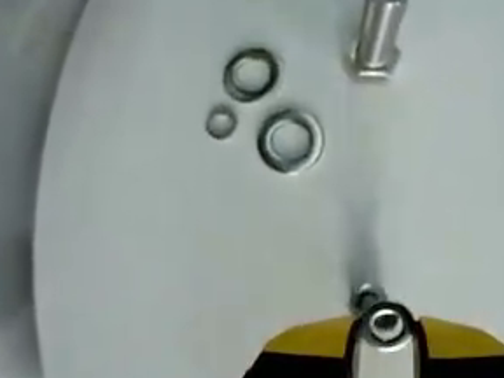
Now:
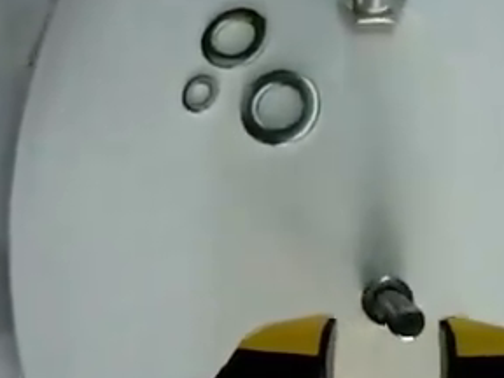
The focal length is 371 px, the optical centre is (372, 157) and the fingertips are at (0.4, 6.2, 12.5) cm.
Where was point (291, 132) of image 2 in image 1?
[299, 162]
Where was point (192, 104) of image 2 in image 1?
[214, 131]
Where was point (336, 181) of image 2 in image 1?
[334, 207]
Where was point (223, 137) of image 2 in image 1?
[239, 163]
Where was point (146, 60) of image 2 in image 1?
[171, 87]
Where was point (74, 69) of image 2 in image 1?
[100, 85]
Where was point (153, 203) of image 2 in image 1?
[176, 215]
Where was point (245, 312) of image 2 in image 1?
[254, 313]
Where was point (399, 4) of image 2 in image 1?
[395, 59]
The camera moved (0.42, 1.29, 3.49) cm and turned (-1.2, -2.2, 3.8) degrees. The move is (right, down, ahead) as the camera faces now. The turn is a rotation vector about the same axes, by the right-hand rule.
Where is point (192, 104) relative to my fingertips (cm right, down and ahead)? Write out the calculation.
Same point in image 1: (214, 131)
Lens distortion: too large to triangulate
Estimated depth: about 16.1 cm
Right of the camera: about -8.6 cm
Down from the camera: about -2.6 cm
Offset = (right, down, depth) - fingertips = (-8.6, -2.6, 16.1) - (0.4, 6.2, 12.5) = (-9.0, -8.8, 3.6) cm
Between the fingers? no
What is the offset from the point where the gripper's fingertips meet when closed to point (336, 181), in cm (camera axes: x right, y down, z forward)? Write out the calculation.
Same point in image 1: (334, 207)
Lens distortion: small
Corrected for the turn = (334, 207) rotated by (1.2, 2.2, -3.8) degrees = (352, 201)
Parallax in y = 201 - 181 = 20 px
Pixels from centre = 201 - 157 = 44 px
Depth = (focal length * move down - pixels from centre * move ahead) / parallax = (371 * 1.29 - 44 * 3.49) / 20 = (478.59 - 153.56) / 20 = 325.03 / 20 = 16.3 cm
Right of the camera = (x - centre x) * depth / focal length = (336 - 372) * 16.3 / 371 = -1.6 cm
Down from the camera = (y - centre y) * depth / focal length = (181 - 157) * 16.3 / 371 = 1.1 cm
Offset = (right, down, depth) - fingertips = (-1.6, 1.1, 16.3) - (0.4, 6.2, 12.5) = (-2.0, -5.1, 3.8) cm
Between the fingers? no
